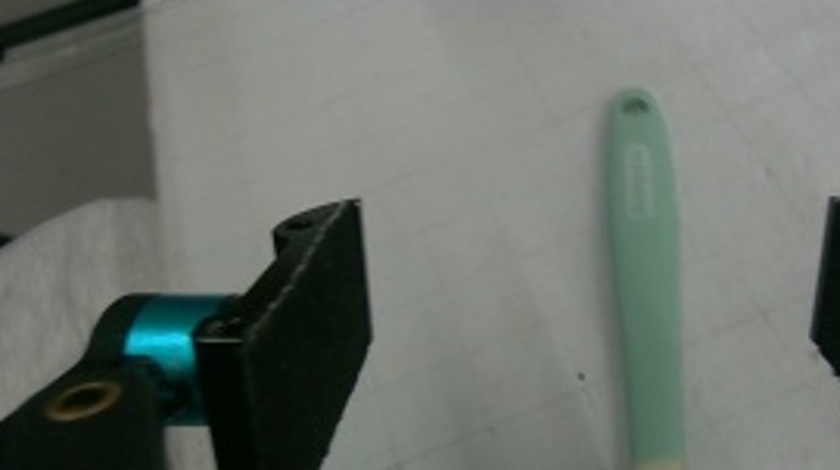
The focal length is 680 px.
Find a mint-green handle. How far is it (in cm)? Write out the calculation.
Position in the image: (645, 203)
Edges: (613, 278), (675, 274)
Span in pixels = √((675 - 613)² + (278 - 274)²) = 62 px
True span ≈ 1.6 cm
Depth = focal length × true span / span in pixels = 680 × 1.6 / 62 = 17.5 cm
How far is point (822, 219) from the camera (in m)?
0.177
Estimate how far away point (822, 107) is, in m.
0.195
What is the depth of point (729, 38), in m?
0.214
